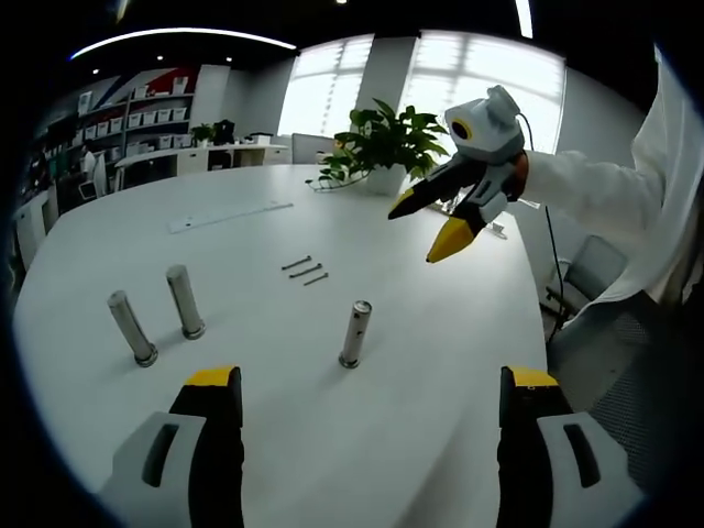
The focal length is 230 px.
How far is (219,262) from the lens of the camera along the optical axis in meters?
0.267

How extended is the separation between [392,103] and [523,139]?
2715 millimetres

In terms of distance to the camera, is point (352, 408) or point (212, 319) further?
point (212, 319)

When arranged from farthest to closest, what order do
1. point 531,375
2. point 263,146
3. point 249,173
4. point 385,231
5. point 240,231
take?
point 263,146 > point 249,173 > point 385,231 > point 240,231 > point 531,375

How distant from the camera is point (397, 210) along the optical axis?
251mm

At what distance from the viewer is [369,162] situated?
72.0 centimetres

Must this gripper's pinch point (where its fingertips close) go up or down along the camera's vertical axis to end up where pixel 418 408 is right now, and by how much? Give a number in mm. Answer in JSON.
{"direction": "down", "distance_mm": 54}

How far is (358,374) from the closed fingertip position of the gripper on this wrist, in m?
0.072

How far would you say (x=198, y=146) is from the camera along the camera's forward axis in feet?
7.188

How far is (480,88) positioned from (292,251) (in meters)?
2.614

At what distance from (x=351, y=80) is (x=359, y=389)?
3.564 meters

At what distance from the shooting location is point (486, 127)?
172 millimetres

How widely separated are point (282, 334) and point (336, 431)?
0.332ft

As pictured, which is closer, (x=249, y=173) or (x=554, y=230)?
(x=249, y=173)

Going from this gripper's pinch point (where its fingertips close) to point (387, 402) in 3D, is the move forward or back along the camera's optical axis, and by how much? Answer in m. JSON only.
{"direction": "forward", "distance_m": 0.046}

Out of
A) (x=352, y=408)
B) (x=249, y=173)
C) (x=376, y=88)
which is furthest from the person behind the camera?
(x=376, y=88)

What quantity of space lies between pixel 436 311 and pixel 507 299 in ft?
0.557

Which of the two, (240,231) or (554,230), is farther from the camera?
(554,230)

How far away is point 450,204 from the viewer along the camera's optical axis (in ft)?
3.181

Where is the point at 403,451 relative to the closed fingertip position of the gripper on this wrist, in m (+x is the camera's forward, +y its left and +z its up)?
(0.009, -0.022, -0.070)

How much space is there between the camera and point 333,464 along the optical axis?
10.9 cm

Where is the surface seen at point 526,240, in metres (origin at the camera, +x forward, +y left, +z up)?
(1.898, -1.576, 0.276)

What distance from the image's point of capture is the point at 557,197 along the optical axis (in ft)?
0.641

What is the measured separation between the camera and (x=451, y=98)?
1879 millimetres

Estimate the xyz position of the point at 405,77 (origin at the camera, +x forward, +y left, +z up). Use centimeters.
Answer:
(200.7, -45.0, 221.6)

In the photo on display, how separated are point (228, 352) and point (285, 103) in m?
4.504

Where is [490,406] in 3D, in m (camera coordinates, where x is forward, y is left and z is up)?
(0.165, -0.114, -0.127)
